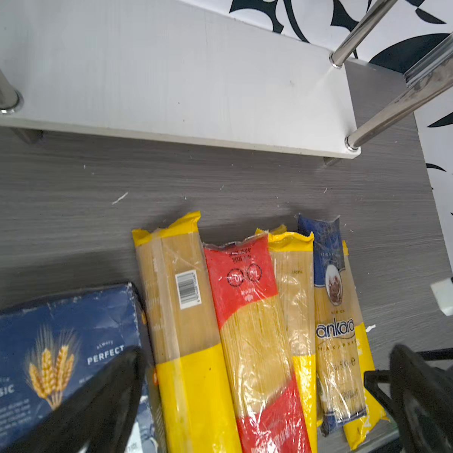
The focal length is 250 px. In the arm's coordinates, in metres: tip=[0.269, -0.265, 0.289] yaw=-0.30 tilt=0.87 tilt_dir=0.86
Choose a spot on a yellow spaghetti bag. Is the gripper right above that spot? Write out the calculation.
Yellow spaghetti bag: pixel (199, 419)
Going straight down, the gripper lands at: (177, 323)
Error right in the picture ≈ 0.029 m
Error up in the picture ≈ -0.087 m
Picture right, in the arm's axes = (cos(yaw), sin(yaw)) = (cos(-0.30), sin(-0.30)) = (0.955, -0.296)
Picture up, in the arm's axes = (-sin(yaw), cos(yaw)) = (0.296, 0.955)
Move = error right × picture right + error up × picture up = 0.029 × (0.955, -0.296) + (-0.087) × (0.296, 0.955) = (0.002, -0.092) m
Goal = tip + move = (0.269, -0.265) + (0.002, -0.092) = (0.271, -0.357) m
Length of the move = √(0.002² + (-0.092)²) = 0.092 m
Lined up (within 0.02 m)? 0.092 ≥ 0.02, so no
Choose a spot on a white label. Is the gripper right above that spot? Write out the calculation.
White label: pixel (187, 284)
Going straight down, the gripper lands at: (177, 323)
Error right in the picture ≈ 0.007 m
Error up in the picture ≈ 0.041 m
Picture right, in the arm's axes = (cos(yaw), sin(yaw)) = (cos(-0.30), sin(-0.30)) = (0.955, -0.296)
Picture up, in the arm's axes = (-sin(yaw), cos(yaw)) = (0.296, 0.955)
Move = error right × picture right + error up × picture up = 0.007 × (0.955, -0.296) + 0.041 × (0.296, 0.955) = (0.019, 0.037) m
Goal = tip + move = (0.269, -0.265) + (0.019, 0.037) = (0.288, -0.228) m
Length of the move = √(0.019² + 0.037²) = 0.042 m
Lined up (within 0.02 m)? 0.042 ≥ 0.02, so no
